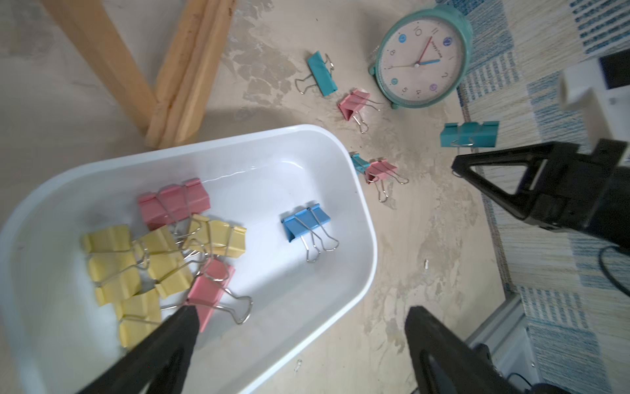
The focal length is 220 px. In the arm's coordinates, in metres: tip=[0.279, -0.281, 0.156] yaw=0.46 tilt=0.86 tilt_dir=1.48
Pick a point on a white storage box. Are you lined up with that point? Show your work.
White storage box: at (265, 173)
Spot straight below the gripper: (232, 280)
Error right in the picture ≈ 0.029 m
Error up in the picture ≈ 0.102 m
Picture right, in the arm's axes = (cos(yaw), sin(yaw)) = (cos(0.46), sin(0.46)) = (0.896, 0.444)
Picture up, in the arm's axes = (-sin(yaw), cos(yaw)) = (-0.444, 0.896)
Move = error right * picture right + error up * picture up = 0.029 * (0.896, 0.444) + 0.102 * (-0.444, 0.896) = (-0.019, 0.104) m
New position = tip + move = (0.279, -0.281) + (-0.019, 0.104) = (0.260, -0.177) m
Length of the move = sqrt((-0.019)^2 + 0.104^2) = 0.106 m
Lined up (within 0.02 m)? 0.106 >= 0.02, so no
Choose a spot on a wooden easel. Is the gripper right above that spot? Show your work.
Wooden easel: at (165, 110)
Spot straight below the gripper: (232, 280)
Error right in the picture ≈ -0.067 m
Error up in the picture ≈ 0.119 m
Picture right, in the arm's axes = (cos(yaw), sin(yaw)) = (cos(0.46), sin(0.46)) = (0.896, 0.444)
Picture up, in the arm's axes = (-sin(yaw), cos(yaw)) = (-0.444, 0.896)
Move = error right * picture right + error up * picture up = -0.067 * (0.896, 0.444) + 0.119 * (-0.444, 0.896) = (-0.113, 0.077) m
New position = tip + move = (0.279, -0.281) + (-0.113, 0.077) = (0.166, -0.204) m
Length of the move = sqrt((-0.113)^2 + 0.077^2) = 0.137 m
Lined up (within 0.02 m)? 0.137 >= 0.02, so no
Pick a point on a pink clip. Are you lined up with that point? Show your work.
Pink clip: at (169, 206)
Spot straight below the gripper: (232, 280)
Error right in the picture ≈ -0.057 m
Error up in the picture ≈ 0.058 m
Picture right, in the arm's axes = (cos(yaw), sin(yaw)) = (cos(0.46), sin(0.46)) = (0.896, 0.444)
Picture up, in the arm's axes = (-sin(yaw), cos(yaw)) = (-0.444, 0.896)
Move = error right * picture right + error up * picture up = -0.057 * (0.896, 0.444) + 0.058 * (-0.444, 0.896) = (-0.077, 0.027) m
New position = tip + move = (0.279, -0.281) + (-0.077, 0.027) = (0.202, -0.254) m
Length of the move = sqrt((-0.077)^2 + 0.027^2) = 0.082 m
Lined up (within 0.02 m)? 0.082 >= 0.02, so no
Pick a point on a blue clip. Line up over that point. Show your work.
Blue clip: at (320, 73)
Spot straight below the gripper: (232, 280)
Error right in the picture ≈ 0.095 m
Error up in the picture ≈ 0.239 m
Picture right, in the arm's axes = (cos(yaw), sin(yaw)) = (cos(0.46), sin(0.46)) = (0.896, 0.444)
Picture up, in the arm's axes = (-sin(yaw), cos(yaw)) = (-0.444, 0.896)
Move = error right * picture right + error up * picture up = 0.095 * (0.896, 0.444) + 0.239 * (-0.444, 0.896) = (-0.021, 0.256) m
New position = tip + move = (0.279, -0.281) + (-0.021, 0.256) = (0.258, -0.025) m
Length of the move = sqrt((-0.021)^2 + 0.256^2) = 0.257 m
Lined up before the move (within 0.02 m)? 0.257 >= 0.02, so no
